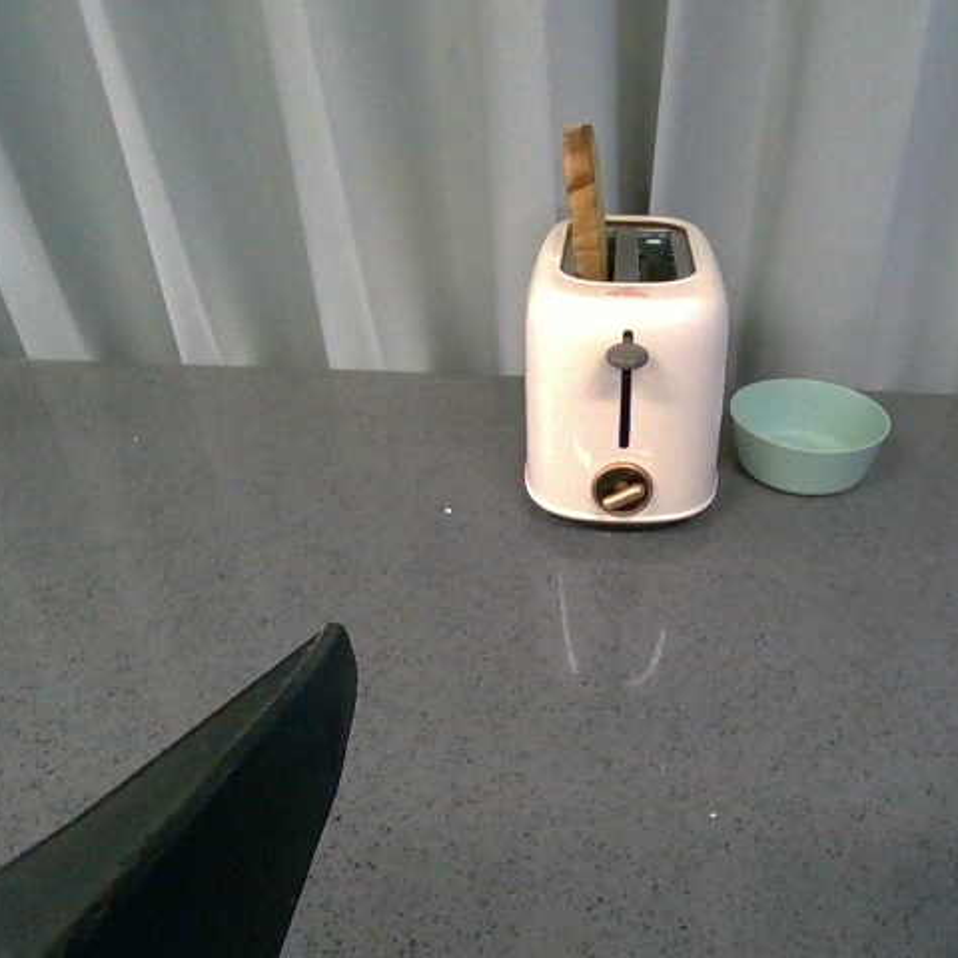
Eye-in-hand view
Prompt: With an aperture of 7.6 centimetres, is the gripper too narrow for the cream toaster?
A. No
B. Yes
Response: B. Yes

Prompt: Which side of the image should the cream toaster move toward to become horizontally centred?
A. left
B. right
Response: A. left

